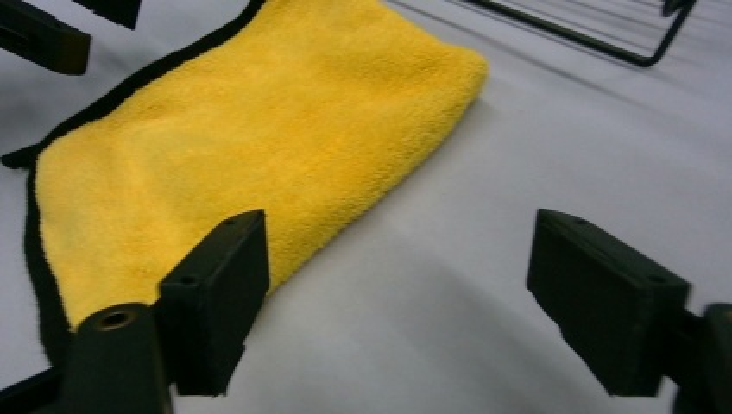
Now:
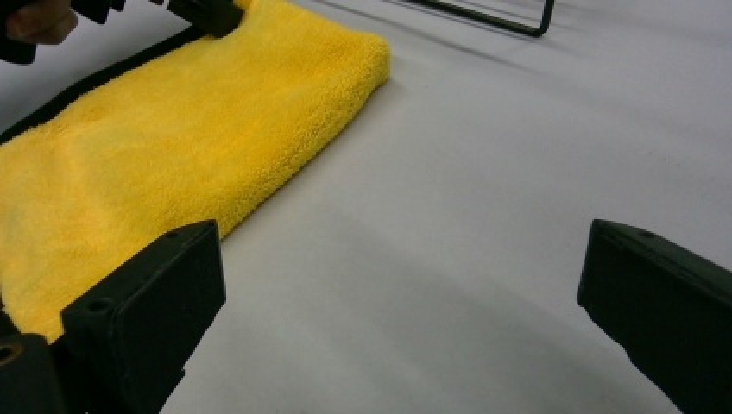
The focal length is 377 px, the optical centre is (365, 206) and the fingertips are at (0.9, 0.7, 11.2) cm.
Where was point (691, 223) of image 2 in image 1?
out of view
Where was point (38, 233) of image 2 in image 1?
[103, 244]
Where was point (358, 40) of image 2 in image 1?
[455, 56]
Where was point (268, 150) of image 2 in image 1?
[357, 173]
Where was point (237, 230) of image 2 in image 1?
[316, 256]
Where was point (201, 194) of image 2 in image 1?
[285, 217]
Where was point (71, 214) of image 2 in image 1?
[136, 224]
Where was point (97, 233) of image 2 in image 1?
[166, 248]
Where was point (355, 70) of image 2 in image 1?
[452, 89]
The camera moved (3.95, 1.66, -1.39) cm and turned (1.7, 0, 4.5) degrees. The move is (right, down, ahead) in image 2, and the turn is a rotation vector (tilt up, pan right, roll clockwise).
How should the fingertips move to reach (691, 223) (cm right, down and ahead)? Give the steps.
Match in image 1: out of view, so can't triangulate
Estimated depth ≈ 13.0 cm
Right of the camera ≈ 11.4 cm
Down from the camera ≈ 0.6 cm
From the fingertips = (right, down, depth) − fingertips = (11.4, 0.6, 13.0) − (0.9, 0.7, 11.2) = (10.5, -0.1, 1.8) cm
Is that point where the fingertips would close? no
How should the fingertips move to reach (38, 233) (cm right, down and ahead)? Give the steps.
Match in image 1: (103, 244)
Lens distortion: small
Without the rotation = (103, 244) rotated by (-1.7, 0, -4.5) degrees = (106, 276)
Disparity in x = 106 − 38 = 68 px
Pixels from centre = 106 − 365 = -259 px
Depth = (focal length × move right − pixels from centre × move ahead) / disparity = (377 × 3.95 − (-259) × (-1.39)) / 68 = (1489.15 − 360.01) / 68 = 1129.14 / 68 = 16.6 cm
Right of the camera ≈ -14.6 cm
Down from the camera ≈ 1.2 cm
From the fingertips = (right, down, depth) − fingertips = (-14.6, 1.2, 16.6) − (0.9, 0.7, 11.2) = (-15.5, 0.5, 5.4) cm
Is that point where the fingertips would close? no
